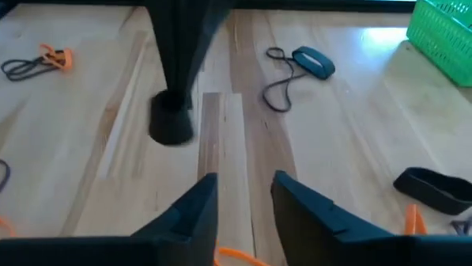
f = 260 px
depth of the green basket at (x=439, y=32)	330 mm
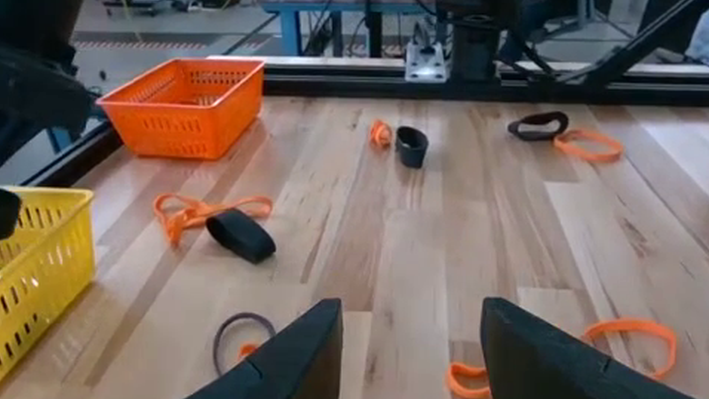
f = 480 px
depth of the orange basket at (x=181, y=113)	424 mm
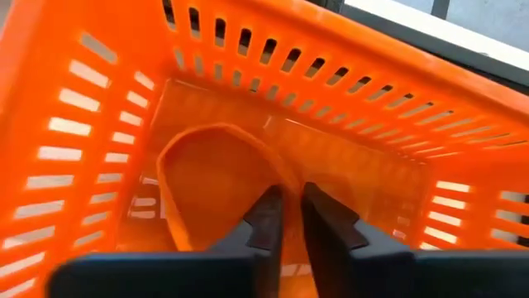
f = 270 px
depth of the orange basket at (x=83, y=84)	68 mm
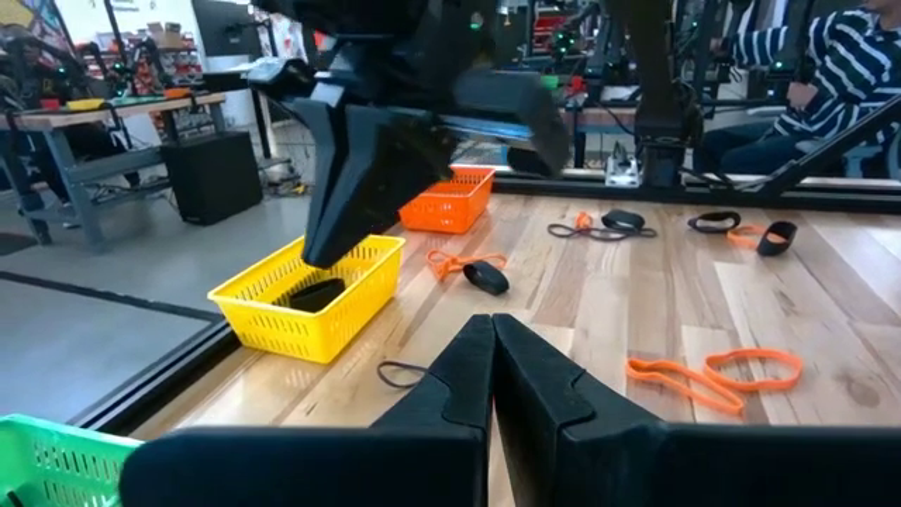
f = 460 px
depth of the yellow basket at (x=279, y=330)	358 mm
